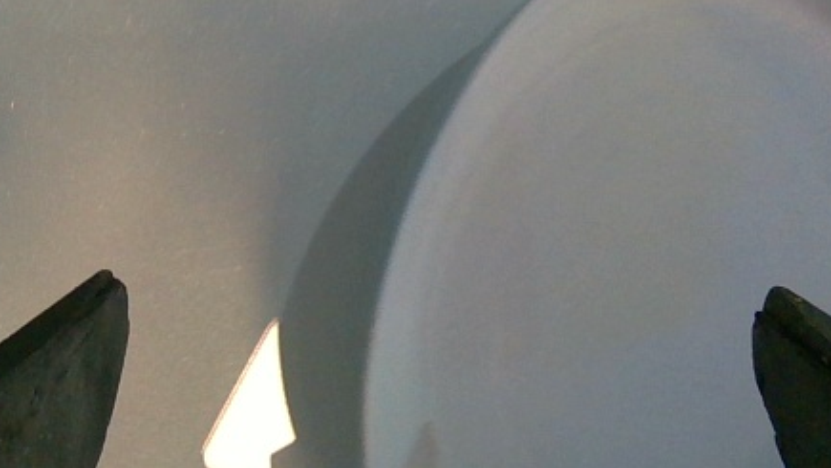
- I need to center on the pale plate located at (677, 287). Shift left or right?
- Right.
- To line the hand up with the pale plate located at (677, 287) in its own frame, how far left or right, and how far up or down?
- Right by 67 millimetres and down by 54 millimetres.
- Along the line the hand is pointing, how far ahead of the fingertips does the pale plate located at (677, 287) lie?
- 66 millimetres.
